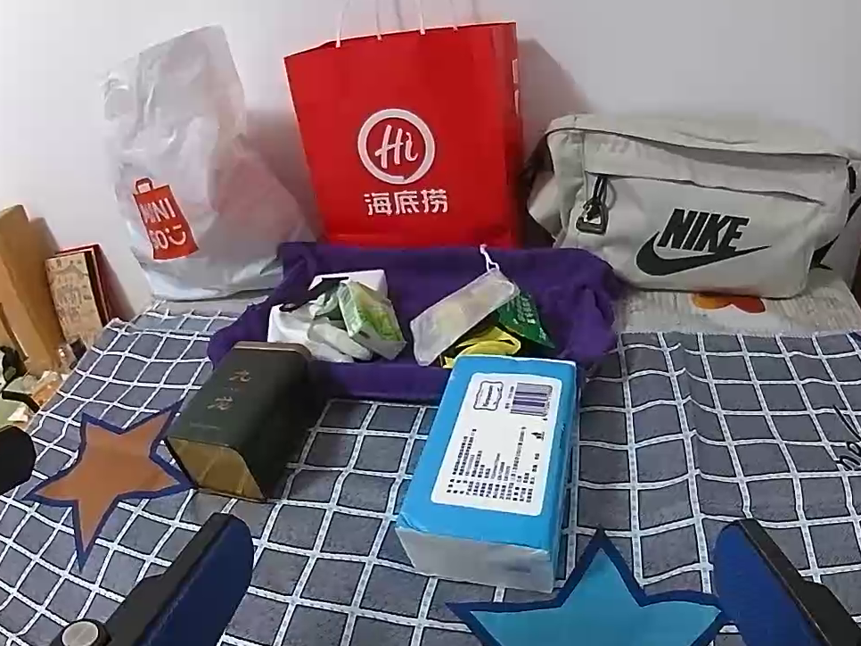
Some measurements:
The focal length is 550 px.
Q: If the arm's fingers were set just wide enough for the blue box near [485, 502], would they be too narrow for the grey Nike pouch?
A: Yes.
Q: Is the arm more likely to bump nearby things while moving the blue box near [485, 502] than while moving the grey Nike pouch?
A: No.
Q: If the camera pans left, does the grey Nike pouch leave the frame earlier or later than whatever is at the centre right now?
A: Earlier.
